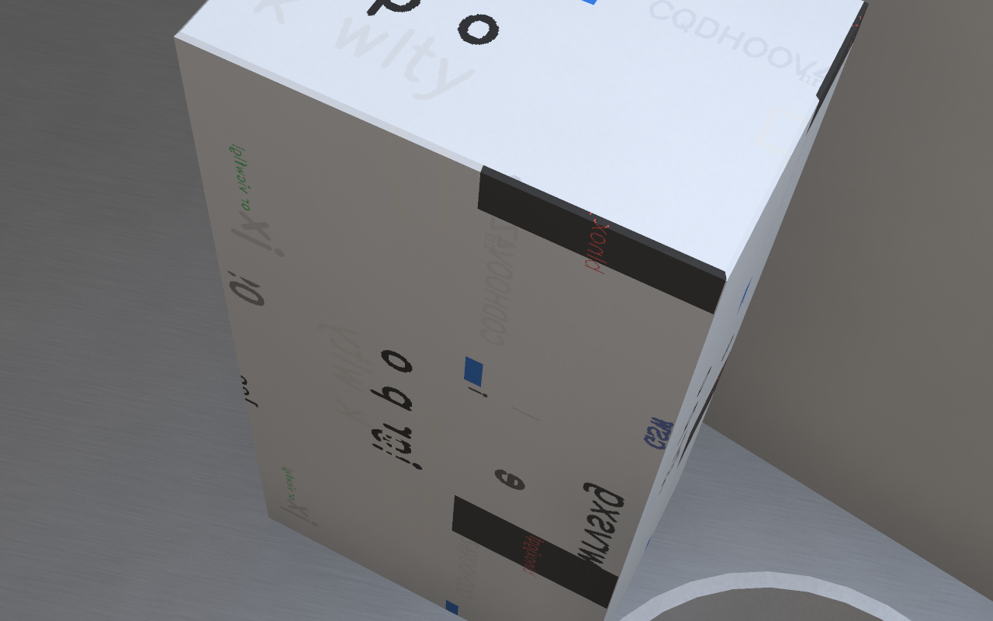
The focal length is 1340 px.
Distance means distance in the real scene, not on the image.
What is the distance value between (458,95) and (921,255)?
12.6 cm

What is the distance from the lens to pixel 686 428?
26.9 centimetres

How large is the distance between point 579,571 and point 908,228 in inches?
3.95

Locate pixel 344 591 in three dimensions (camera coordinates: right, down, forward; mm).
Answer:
(-39, 73, 347)

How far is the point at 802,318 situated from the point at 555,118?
14.0cm

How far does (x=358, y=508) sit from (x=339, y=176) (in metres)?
0.127

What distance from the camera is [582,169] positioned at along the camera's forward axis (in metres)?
0.196

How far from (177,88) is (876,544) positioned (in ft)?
0.849

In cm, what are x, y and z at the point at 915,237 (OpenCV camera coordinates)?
(8.8, -1.5, 28.0)

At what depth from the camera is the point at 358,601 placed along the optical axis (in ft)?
1.135

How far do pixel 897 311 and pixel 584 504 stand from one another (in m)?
0.090

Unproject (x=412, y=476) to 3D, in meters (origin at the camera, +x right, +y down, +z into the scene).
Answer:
(-0.018, 0.036, 0.291)

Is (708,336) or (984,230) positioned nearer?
(708,336)

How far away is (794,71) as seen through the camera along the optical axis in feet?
0.688

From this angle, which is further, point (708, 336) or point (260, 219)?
point (260, 219)

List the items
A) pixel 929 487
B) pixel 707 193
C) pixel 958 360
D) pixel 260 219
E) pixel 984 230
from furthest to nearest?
pixel 929 487, pixel 958 360, pixel 984 230, pixel 260 219, pixel 707 193

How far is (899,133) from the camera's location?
0.263 metres

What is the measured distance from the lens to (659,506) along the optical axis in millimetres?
320

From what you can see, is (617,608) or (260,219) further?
(617,608)

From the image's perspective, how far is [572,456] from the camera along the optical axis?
0.817 feet

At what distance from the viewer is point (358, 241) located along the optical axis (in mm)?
227

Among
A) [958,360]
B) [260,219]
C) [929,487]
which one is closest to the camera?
[260,219]

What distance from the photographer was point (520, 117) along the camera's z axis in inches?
7.92
